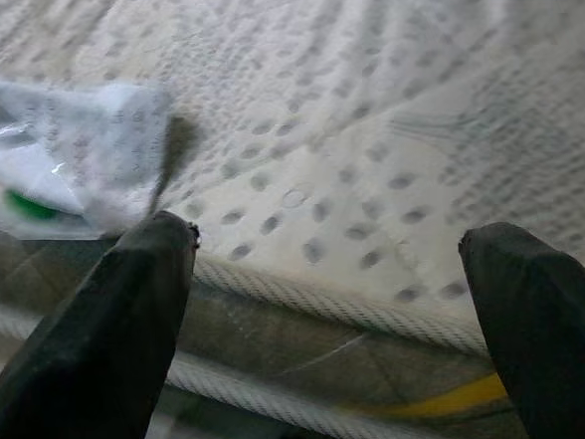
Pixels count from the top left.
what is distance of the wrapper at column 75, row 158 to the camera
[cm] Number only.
17.4
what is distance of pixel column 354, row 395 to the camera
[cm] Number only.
16.0
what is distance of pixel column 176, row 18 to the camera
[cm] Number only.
23.7
